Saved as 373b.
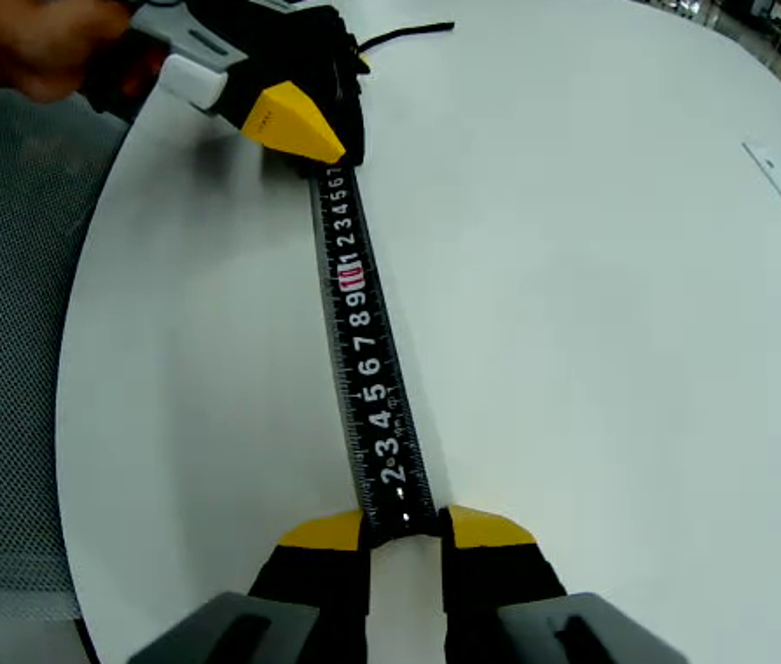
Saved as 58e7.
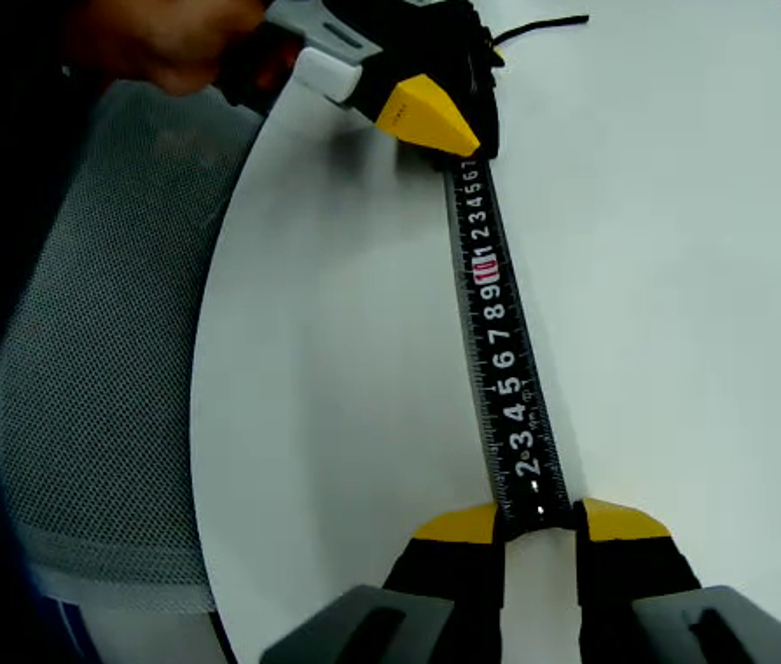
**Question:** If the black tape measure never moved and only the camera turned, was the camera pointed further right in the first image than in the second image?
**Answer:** Yes

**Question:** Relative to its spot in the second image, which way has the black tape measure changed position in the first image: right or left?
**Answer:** Left

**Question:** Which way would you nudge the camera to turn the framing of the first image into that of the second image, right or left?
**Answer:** Left

